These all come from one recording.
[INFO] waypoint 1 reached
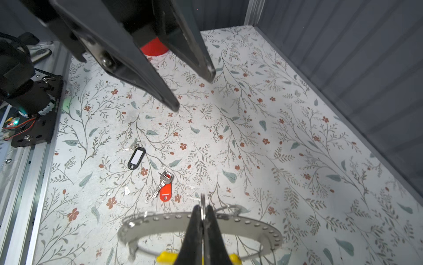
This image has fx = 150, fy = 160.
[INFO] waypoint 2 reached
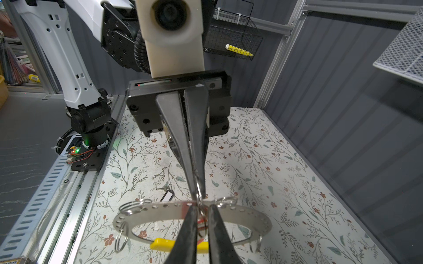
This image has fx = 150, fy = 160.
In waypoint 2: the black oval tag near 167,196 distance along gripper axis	212 mm
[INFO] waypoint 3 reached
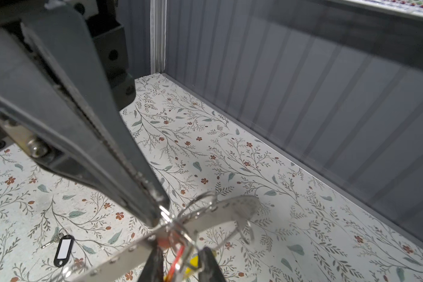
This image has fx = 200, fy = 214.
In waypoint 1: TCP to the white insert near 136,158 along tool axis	201 mm
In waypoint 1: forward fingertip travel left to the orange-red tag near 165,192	148 mm
